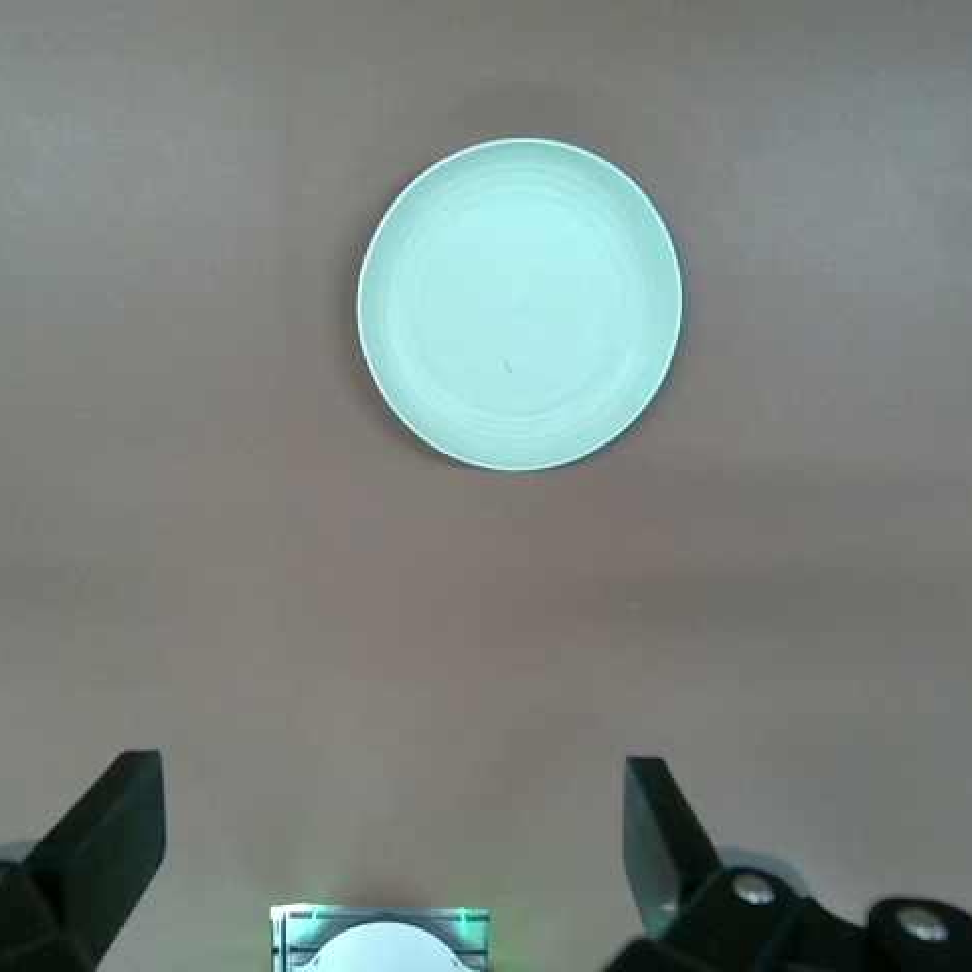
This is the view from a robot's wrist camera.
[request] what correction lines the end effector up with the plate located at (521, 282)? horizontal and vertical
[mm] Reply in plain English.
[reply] 63 mm to the right and 160 mm up should do it.
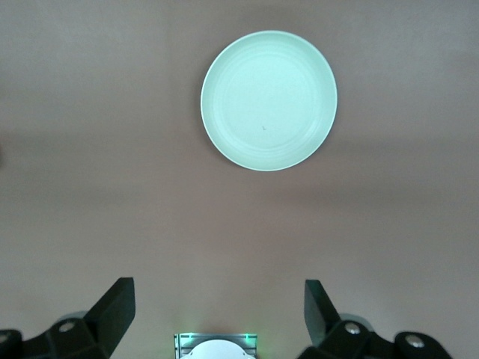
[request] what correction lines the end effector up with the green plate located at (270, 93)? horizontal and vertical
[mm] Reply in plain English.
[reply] 63 mm to the right and 167 mm up should do it.
